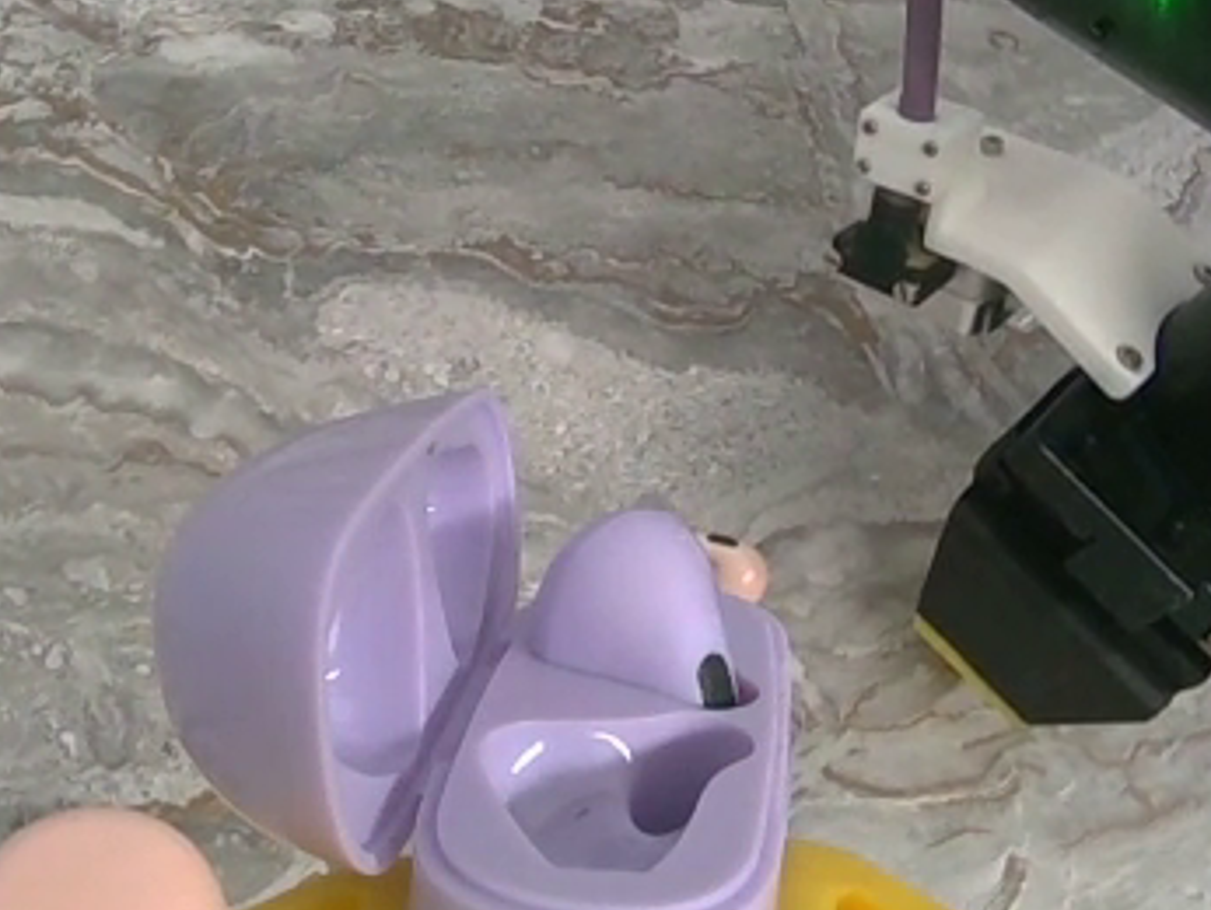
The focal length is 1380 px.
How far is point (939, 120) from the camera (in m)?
0.301
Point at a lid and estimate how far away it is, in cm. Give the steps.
Location: (337, 593)
Opposite edges: (234, 804), (431, 401)
Size in the image = √((431 - 234)² + (804 - 401)²) = 449 px
True size ≈ 2.6 cm
Depth = focal length × true size / size in the image = 1380 × 2.6 / 449 = 8.0 cm
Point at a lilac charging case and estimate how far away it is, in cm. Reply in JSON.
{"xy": [369, 691], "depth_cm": 7.9}
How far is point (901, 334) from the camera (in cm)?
41.7
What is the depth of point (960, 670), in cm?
32.0
